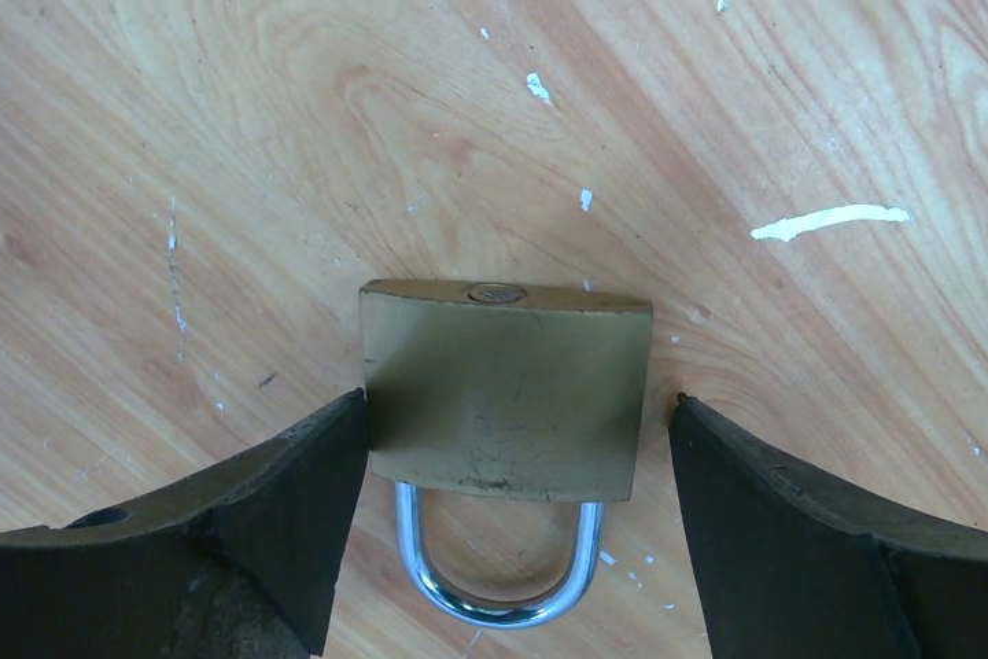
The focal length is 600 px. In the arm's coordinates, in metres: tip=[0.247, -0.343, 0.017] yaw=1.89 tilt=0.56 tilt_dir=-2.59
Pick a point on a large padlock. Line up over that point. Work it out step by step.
Large padlock: pixel (505, 363)
Where the gripper would land: (521, 404)
Offset right in the image ≈ -0.002 m
Offset up in the image ≈ 0.015 m
Image right, in the arm's axes = (cos(yaw), sin(yaw)) = (cos(1.89), sin(1.89)) = (-0.314, 0.949)
Image up, in the arm's axes = (-sin(yaw), cos(yaw)) = (-0.949, -0.314)
Move = offset right × image right + offset up × image up = -0.002 × (-0.314, 0.949) + 0.015 × (-0.949, -0.314) = (-0.014, -0.007) m
New position = tip + move = (0.247, -0.343) + (-0.014, -0.007) = (0.233, -0.350) m
Length of the move = √((-0.014)² + (-0.007)²) = 0.016 m
Lined up to begin with (within 0.02 m)? 0.016 < 0.02, so yes
